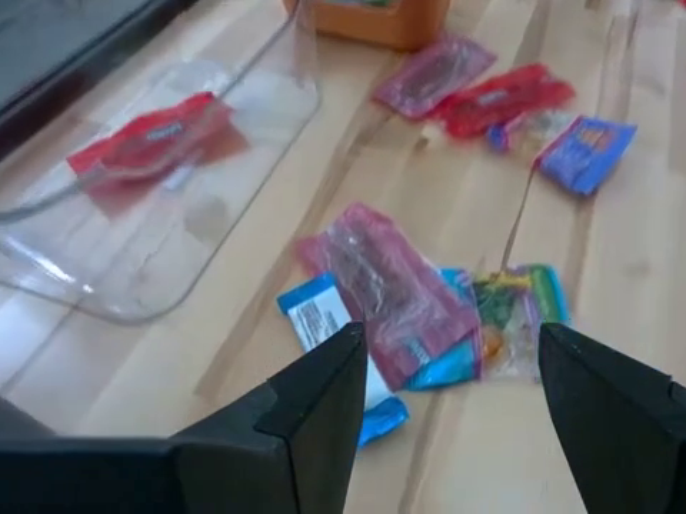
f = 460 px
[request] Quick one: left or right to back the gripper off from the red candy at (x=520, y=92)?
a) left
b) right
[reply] a
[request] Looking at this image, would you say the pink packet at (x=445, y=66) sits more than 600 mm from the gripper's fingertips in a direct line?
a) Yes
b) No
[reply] b
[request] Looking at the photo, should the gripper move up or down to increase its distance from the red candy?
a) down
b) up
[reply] a
